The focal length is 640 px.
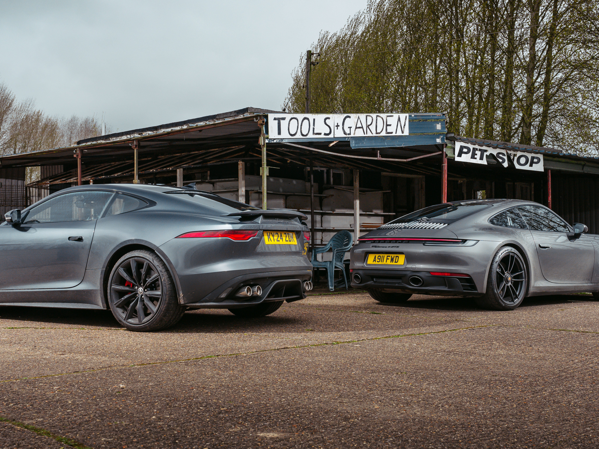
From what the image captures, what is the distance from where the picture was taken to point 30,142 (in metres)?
43.8

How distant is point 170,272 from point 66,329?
1.08 metres

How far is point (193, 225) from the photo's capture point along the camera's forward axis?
16.5 feet

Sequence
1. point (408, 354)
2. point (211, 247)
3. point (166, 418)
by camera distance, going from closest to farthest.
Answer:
point (166, 418), point (408, 354), point (211, 247)

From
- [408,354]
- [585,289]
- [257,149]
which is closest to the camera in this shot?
[408,354]

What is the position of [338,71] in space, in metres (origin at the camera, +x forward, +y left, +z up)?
(33.67, -2.02, 7.99)

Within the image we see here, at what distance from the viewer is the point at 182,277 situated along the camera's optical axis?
491 cm

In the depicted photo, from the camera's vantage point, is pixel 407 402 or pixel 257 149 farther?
pixel 257 149

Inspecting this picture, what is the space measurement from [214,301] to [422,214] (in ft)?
11.9

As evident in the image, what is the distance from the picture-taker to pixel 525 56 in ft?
70.9

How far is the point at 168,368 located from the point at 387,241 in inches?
159

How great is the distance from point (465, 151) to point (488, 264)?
385cm

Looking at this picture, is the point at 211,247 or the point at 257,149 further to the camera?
the point at 257,149

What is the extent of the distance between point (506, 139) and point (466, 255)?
1623 cm

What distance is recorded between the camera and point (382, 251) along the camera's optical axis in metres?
7.20

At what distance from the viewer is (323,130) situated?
9034 mm

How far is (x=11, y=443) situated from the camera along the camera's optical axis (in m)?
2.24

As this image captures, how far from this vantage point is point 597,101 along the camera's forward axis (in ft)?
68.5

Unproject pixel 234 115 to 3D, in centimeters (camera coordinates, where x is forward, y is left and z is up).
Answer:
(1071, 109, 182)

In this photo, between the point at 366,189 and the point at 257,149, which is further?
the point at 366,189

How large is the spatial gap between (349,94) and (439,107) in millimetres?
4474

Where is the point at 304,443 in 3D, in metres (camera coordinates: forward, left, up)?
(2.34, -0.02, -0.79)

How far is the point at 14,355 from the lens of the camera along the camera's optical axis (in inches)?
156
